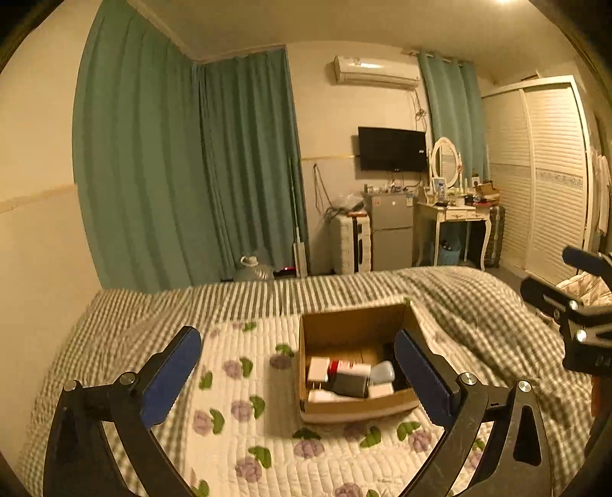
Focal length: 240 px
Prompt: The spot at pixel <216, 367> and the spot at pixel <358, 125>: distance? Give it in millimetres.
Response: 2316 millimetres.

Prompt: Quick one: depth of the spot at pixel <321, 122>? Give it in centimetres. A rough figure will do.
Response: 199 centimetres.

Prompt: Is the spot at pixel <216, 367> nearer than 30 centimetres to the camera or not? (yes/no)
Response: No.

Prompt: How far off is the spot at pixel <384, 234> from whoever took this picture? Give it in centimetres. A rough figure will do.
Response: 194 centimetres.

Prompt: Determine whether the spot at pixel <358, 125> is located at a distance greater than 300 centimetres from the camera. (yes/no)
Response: No.

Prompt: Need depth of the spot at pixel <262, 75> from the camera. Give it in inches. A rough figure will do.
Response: 72 inches.

